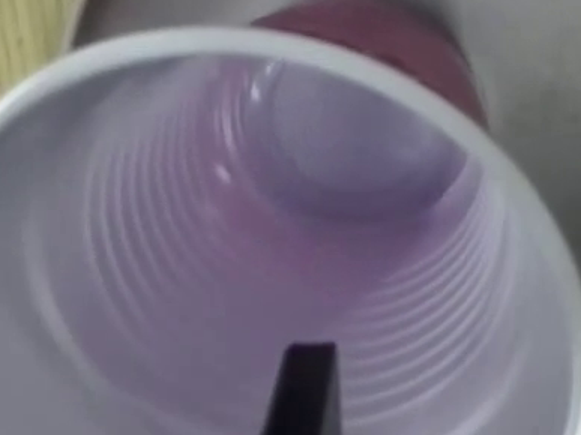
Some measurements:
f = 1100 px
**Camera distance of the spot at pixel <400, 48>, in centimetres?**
The spot at pixel <400, 48> has a depth from the camera of 20.6cm.

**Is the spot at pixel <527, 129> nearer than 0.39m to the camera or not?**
yep

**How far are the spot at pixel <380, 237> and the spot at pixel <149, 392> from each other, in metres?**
The straight-line distance between the spot at pixel <380, 237> and the spot at pixel <149, 392> is 0.078m.

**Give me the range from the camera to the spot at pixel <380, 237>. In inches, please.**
The spot at pixel <380, 237> lies at roughly 9.9in from the camera.

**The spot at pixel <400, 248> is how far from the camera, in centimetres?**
The spot at pixel <400, 248> has a depth from the camera of 24.8cm.

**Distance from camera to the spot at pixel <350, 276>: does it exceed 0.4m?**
nope

